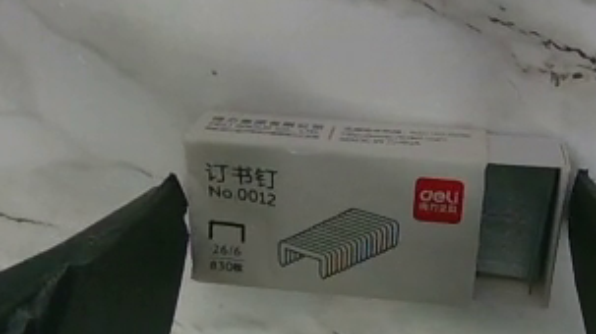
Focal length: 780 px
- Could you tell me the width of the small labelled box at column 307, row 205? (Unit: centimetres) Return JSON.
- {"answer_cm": 3.2}
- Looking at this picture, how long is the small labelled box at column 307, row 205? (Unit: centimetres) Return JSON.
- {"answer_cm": 6.8}
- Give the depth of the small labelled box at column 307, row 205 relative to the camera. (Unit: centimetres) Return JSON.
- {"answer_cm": 13.9}
